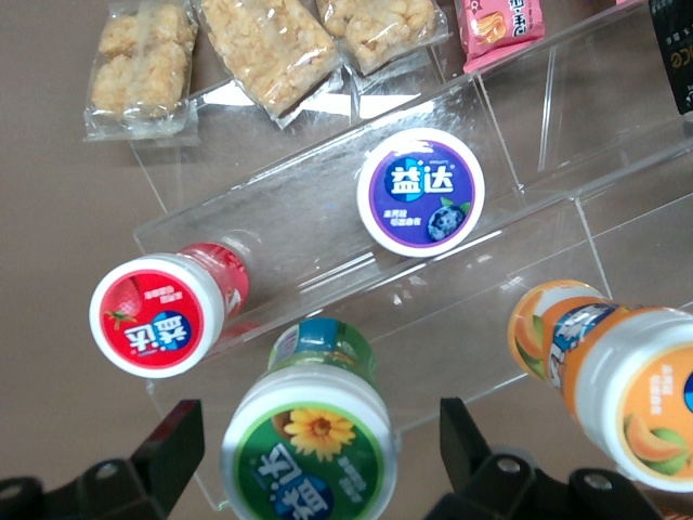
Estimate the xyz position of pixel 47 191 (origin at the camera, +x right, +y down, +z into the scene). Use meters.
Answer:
(-0.250, -0.057, 0.340)

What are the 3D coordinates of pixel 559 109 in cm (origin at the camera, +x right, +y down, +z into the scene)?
(17.0, -12.3, 33.7)

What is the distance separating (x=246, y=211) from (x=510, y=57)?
0.223 metres

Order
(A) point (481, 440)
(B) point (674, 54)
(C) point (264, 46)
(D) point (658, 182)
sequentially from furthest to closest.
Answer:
1. (D) point (658, 182)
2. (C) point (264, 46)
3. (B) point (674, 54)
4. (A) point (481, 440)

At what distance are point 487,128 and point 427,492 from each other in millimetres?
325

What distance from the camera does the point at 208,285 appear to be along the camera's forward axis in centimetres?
18.8

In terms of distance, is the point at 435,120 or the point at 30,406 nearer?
the point at 435,120

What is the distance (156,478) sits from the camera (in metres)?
0.107

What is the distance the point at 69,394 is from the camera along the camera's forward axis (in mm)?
363

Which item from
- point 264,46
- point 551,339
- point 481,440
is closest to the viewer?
point 481,440

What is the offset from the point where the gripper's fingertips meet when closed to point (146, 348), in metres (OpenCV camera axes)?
(-0.080, -0.015, 0.027)

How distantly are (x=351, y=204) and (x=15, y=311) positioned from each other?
300mm

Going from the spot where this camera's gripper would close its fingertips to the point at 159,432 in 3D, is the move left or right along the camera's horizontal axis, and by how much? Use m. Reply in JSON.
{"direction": "left", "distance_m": 0.044}

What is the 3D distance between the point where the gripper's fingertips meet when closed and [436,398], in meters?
0.192

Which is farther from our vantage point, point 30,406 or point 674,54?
point 30,406

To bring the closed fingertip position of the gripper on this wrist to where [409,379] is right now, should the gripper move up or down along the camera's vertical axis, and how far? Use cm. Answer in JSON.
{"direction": "down", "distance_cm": 3.9}

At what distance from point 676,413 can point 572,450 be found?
0.300 metres

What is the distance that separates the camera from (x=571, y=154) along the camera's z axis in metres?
0.342

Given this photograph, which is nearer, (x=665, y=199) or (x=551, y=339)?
(x=551, y=339)

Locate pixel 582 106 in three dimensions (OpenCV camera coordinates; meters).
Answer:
(0.188, -0.126, 0.337)

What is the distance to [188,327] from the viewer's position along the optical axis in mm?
181

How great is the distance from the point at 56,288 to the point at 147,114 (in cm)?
17.9

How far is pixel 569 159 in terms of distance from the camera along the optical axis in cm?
34.3

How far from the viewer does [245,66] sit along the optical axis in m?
0.297

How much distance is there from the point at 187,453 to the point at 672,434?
5.78 inches

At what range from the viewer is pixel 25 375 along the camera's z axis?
1.180ft

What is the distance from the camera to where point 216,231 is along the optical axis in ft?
1.130
